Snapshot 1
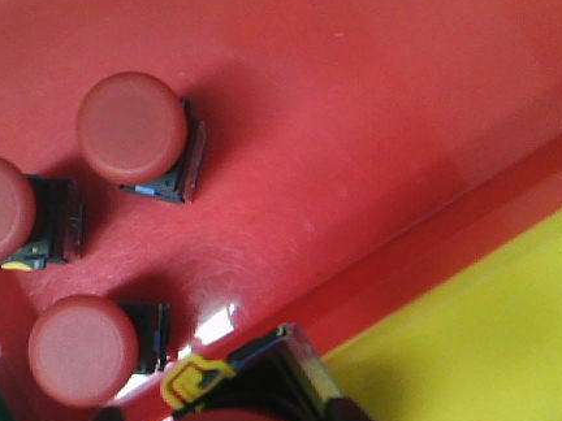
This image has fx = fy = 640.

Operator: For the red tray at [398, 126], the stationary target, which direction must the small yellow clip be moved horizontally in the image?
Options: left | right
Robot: right
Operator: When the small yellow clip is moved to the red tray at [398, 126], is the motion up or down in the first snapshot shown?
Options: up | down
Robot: up
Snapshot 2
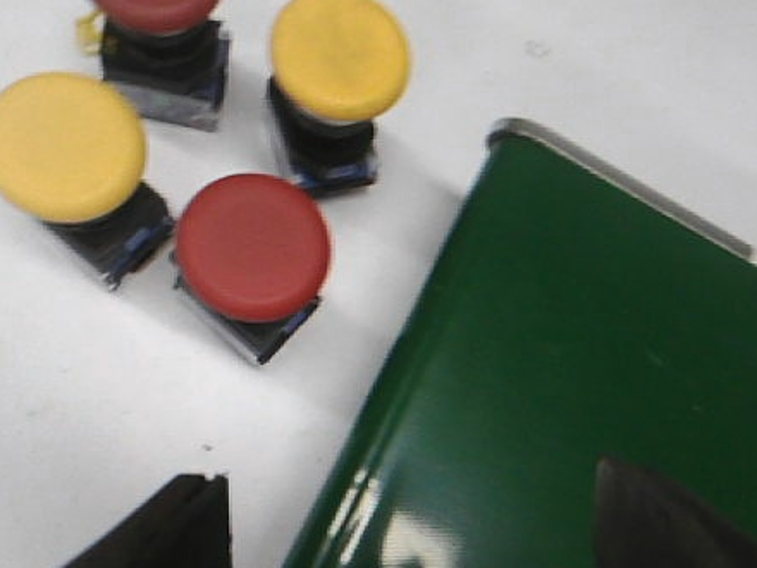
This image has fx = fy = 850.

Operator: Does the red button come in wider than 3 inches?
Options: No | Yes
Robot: No
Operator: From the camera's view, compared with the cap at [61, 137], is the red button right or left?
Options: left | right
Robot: right
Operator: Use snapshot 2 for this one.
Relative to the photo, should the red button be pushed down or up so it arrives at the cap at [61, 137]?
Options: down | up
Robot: up
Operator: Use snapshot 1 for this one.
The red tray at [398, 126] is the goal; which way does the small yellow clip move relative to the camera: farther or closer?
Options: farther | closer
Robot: farther
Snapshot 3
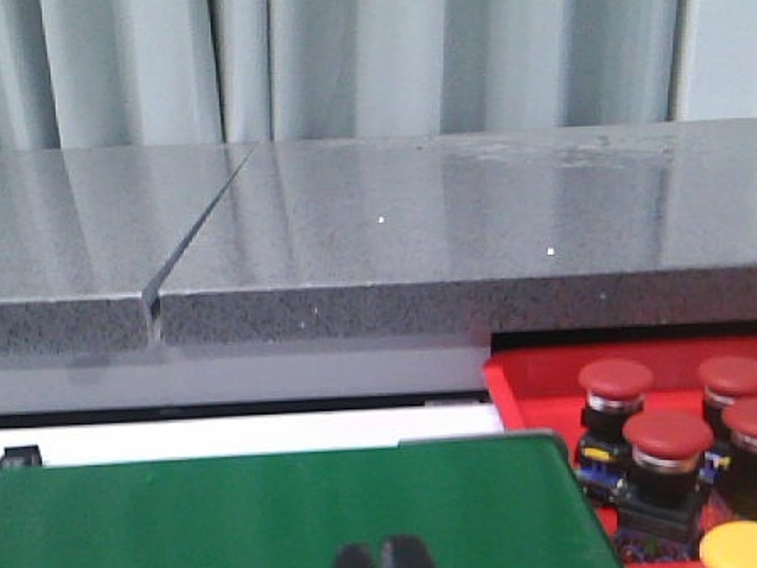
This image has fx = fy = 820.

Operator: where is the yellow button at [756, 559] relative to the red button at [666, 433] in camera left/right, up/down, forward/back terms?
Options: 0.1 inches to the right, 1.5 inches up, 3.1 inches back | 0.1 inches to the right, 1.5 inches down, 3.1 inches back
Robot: 0.1 inches to the right, 1.5 inches down, 3.1 inches back
